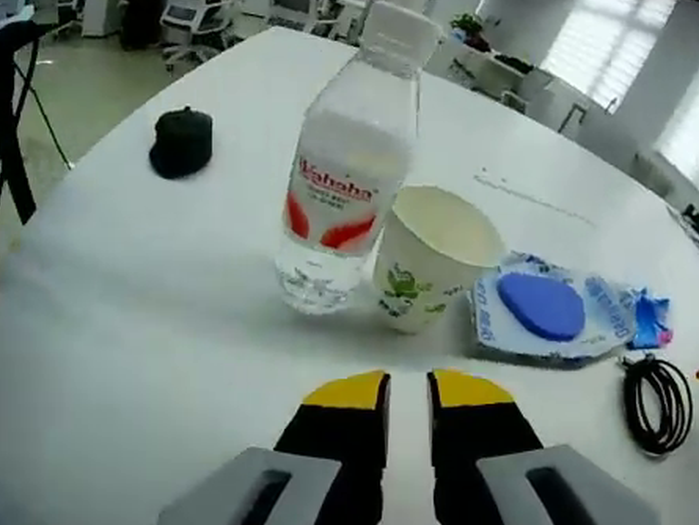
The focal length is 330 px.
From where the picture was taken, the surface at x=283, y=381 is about 181 millimeters away.
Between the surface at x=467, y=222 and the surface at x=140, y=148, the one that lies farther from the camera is the surface at x=140, y=148.
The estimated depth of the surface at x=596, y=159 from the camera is 928 millimeters.
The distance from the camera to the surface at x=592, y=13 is 2474 millimeters.
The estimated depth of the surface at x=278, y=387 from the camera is 178 millimeters.
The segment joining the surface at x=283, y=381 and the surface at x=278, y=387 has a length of 5 millimeters.
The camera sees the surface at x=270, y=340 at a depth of 196 millimeters.
